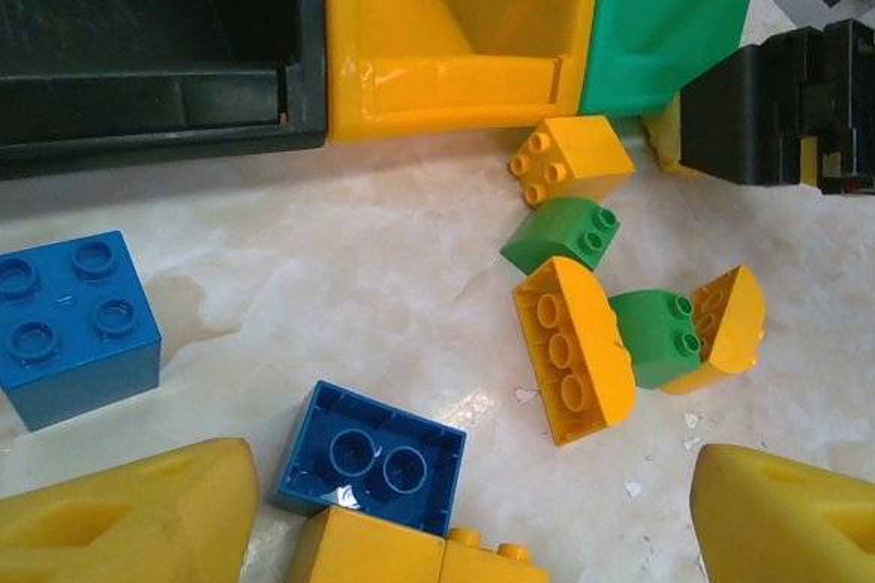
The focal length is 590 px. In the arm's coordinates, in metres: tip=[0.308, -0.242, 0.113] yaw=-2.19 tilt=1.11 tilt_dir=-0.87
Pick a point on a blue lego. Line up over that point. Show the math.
Blue lego: at (367, 454)
Spot straight below the gripper: (348, 533)
Offset right in the picture ~ 0.007 m
Offset up in the picture ~ 0.022 m
Picture right, in the arm's axes = (cos(yaw), sin(yaw)) = (cos(-2.19), sin(-2.19)) = (-0.580, -0.814)
Picture up, in the arm's axes = (-sin(yaw), cos(yaw)) = (0.814, -0.580)
Move = offset right * picture right + offset up * picture up = 0.007 * (-0.580, -0.814) + 0.022 * (0.814, -0.580) = (0.014, -0.018) m
Target = tip + move = (0.308, -0.242) + (0.014, -0.018) = (0.322, -0.260) m
Length of the move = sqrt(0.014**2 + (-0.018)**2) = 0.023 m
Lined up to begin with (within 0.02 m)? 0.023 >= 0.02, so no
